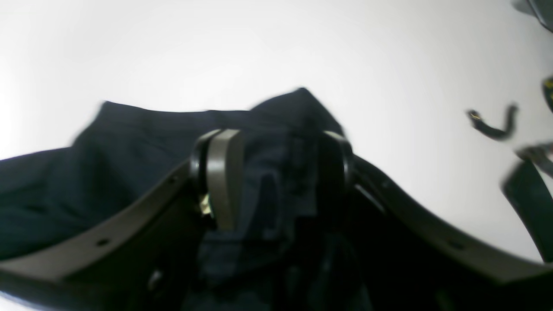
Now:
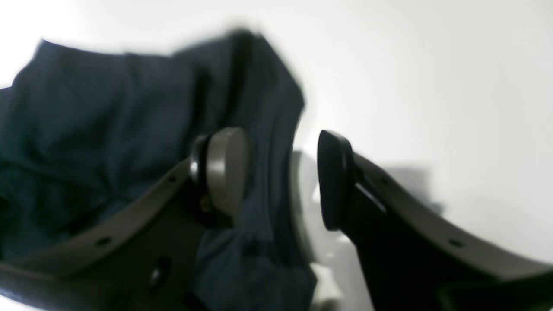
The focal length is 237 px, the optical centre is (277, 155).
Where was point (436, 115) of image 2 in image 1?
[331, 105]
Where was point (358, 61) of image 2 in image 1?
[272, 70]
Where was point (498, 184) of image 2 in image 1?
[377, 146]
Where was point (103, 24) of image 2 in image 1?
[21, 38]
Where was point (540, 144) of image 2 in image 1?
[394, 118]
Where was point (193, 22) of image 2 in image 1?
[125, 39]
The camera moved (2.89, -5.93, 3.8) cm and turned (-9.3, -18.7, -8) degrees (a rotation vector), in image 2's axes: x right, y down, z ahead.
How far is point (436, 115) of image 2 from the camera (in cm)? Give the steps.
In image 1: (331, 105)
Lens distortion: small
With the camera's turn undone = (331, 105) rotated by (9.3, 18.7, 8) degrees = (439, 68)
Parallax in y = 68 − 115 = -47 px
Pixels from centre = 68 − 155 = -87 px
Depth = (focal length × move down − pixels from centre × move ahead) / parallax = (237 × (-5.93) − (-87) × 3.8) / (-47) = (-1405.41 − (-330.6)) / (-47) = -1074.81 / (-47) = 22.9 cm
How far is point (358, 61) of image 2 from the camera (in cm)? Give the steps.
In image 1: (272, 70)
Lens distortion: small
With the camera's turn undone = (272, 70) rotated by (9.3, 18.7, 8) degrees = (371, 23)
Parallax in y = 23 − 61 = -38 px
Pixels from centre = 23 − 155 = -132 px
Depth = (focal length × move down − pixels from centre × move ahead) / parallax = (237 × (-5.93) − (-132) × 3.8) / (-38) = (-1405.41 − (-501.6)) / (-38) = -903.81 / (-38) = 23.8 cm
